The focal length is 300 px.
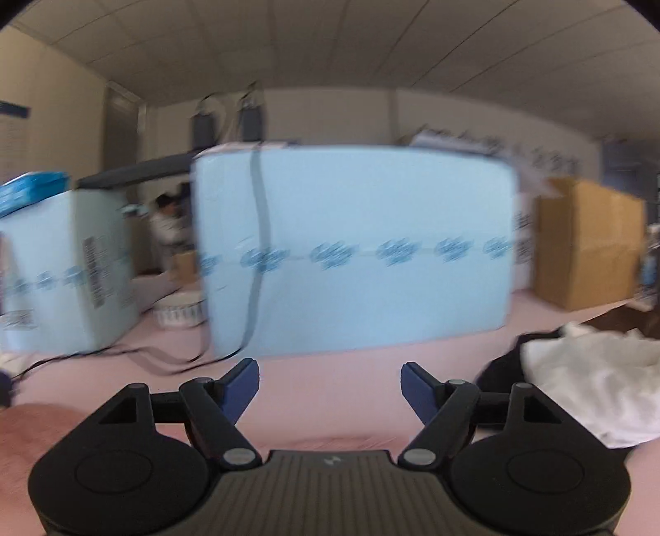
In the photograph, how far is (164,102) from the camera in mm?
3336

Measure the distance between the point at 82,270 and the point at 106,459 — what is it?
0.487m

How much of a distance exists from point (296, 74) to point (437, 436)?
412.0 cm

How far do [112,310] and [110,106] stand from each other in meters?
3.580

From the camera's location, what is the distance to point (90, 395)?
0.967ft

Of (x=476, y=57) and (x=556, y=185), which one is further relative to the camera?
(x=476, y=57)

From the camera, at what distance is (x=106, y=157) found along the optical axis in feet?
8.335

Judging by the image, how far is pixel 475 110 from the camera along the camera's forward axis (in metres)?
3.605

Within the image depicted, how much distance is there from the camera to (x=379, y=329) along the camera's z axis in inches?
17.01

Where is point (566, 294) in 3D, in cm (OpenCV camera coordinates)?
(50.4, 0.5, 52.0)

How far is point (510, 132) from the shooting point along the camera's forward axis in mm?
3693

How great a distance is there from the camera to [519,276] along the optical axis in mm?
652

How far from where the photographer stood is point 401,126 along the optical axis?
12.066ft

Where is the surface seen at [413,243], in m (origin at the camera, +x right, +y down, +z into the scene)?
(0.112, -0.065, 0.406)

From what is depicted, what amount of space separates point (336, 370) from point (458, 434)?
323mm

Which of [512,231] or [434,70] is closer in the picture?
[512,231]

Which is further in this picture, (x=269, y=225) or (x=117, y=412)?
(x=269, y=225)

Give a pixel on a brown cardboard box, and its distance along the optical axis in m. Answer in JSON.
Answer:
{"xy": [585, 243], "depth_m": 0.482}
